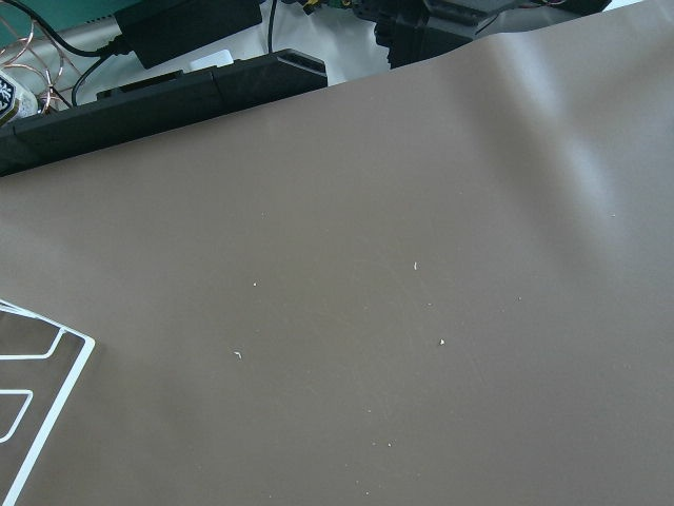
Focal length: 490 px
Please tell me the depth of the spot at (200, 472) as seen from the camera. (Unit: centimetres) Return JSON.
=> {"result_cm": 40.3}
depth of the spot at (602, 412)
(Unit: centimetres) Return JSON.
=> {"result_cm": 40.9}
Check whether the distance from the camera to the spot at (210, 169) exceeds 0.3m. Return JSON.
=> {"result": true}
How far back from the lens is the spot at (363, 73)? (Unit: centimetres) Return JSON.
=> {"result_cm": 61.5}
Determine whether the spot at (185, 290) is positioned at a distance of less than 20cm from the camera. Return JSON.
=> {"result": false}
